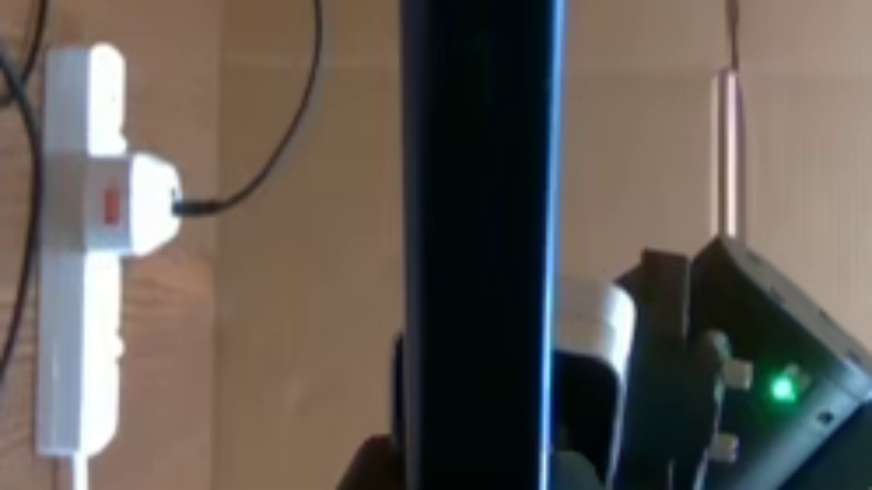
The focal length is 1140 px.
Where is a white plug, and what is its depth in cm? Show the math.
Location: (113, 183)
Edge pixels: (104, 447), (111, 48)
Span in the image = sqrt((111 - 104)^2 + (447 - 48)^2) = 399 px
Physical span: about 20.6 cm
Distance = focal length * physical span / span in the image = 1140 * 20.6 / 399 = 58.9 cm
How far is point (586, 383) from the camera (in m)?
0.203
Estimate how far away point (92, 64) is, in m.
0.573
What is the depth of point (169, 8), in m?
0.803
